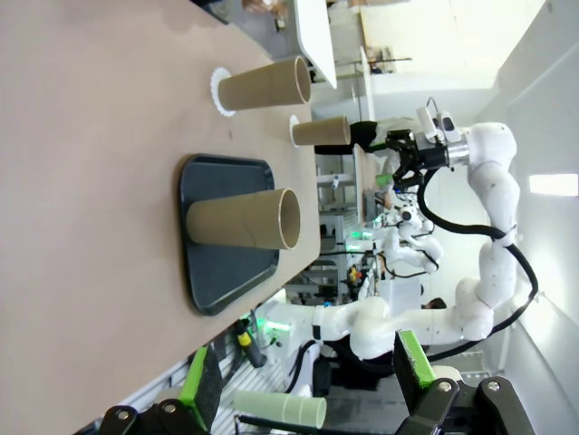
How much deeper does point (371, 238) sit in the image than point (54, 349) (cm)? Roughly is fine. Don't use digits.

Two hundred fifty-five centimetres.

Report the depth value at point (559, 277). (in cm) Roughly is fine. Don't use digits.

Two hundred thirty-one centimetres.

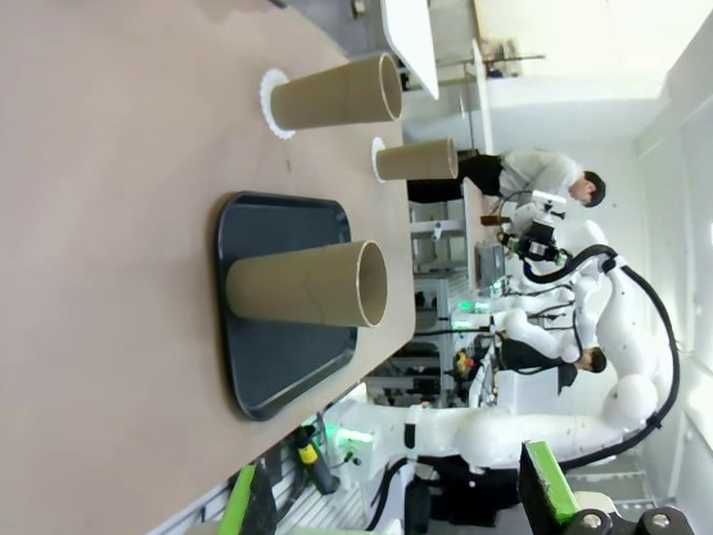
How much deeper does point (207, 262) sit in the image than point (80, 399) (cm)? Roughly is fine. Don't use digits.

Sixteen centimetres.

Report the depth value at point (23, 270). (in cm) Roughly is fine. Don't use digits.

Twenty-seven centimetres.

